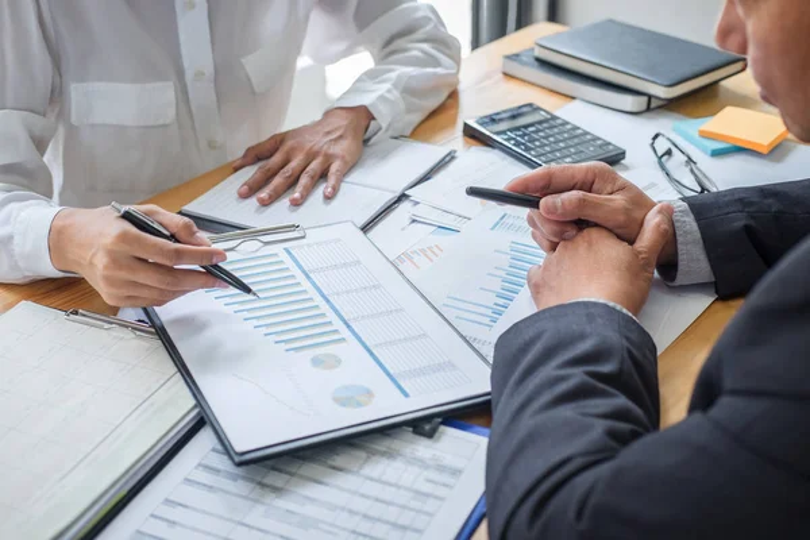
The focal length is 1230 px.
Tell me the distance between the camera and pixel (504, 446). Report lengths in feet.
2.7 feet

Does the black pen at (169, 236) appear deeper in the image than the calculator?
No

Could you figure out which of pixel (744, 173) and pixel (606, 47) is farther away?
Pixel (606, 47)

depth of the closed notebook at (637, 57)
Report lengths in feet.
4.7 feet

